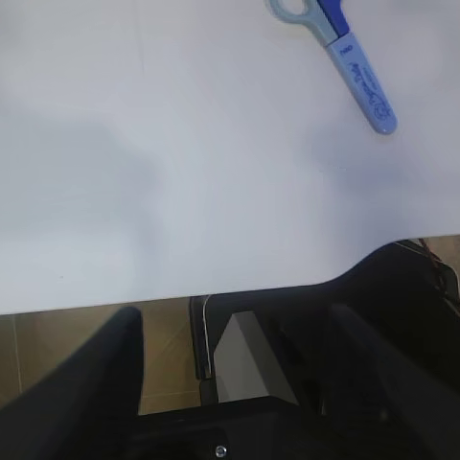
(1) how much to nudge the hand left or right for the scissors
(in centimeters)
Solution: The lateral shift required before the jaws line up with the scissors is 5.8 cm to the right.
